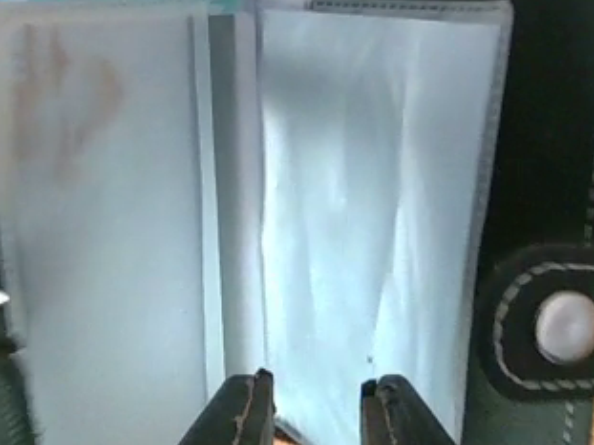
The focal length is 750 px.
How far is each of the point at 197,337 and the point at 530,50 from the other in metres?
0.078

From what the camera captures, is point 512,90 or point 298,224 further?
point 298,224

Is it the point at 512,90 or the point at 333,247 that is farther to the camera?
the point at 333,247

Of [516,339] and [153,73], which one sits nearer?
[516,339]

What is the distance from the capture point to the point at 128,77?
0.118 metres

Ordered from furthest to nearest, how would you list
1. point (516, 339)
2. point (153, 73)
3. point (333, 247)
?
point (333, 247) > point (153, 73) > point (516, 339)

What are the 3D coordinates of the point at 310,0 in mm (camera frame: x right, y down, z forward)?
(3, -42, 140)

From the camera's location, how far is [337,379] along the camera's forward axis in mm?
153

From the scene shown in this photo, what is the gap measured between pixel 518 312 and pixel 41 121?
71 millimetres

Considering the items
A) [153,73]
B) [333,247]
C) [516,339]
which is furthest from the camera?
[333,247]

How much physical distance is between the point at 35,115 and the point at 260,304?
0.068 m

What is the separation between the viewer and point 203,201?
0.455 feet

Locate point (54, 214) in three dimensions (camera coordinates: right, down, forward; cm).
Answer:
(-3.6, -0.1, 11.2)

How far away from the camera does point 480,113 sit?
12.2cm

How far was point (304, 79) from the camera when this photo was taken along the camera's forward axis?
0.465 feet

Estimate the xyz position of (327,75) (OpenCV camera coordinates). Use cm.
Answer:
(0.6, -2.8, 13.9)

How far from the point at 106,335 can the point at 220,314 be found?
0.030 metres

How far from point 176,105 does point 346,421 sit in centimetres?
7.2

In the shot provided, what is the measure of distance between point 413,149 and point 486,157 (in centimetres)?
1.3

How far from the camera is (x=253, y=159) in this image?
0.489 feet

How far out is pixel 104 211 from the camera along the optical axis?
0.119m

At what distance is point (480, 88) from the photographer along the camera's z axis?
121mm

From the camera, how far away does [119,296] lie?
4.87 inches
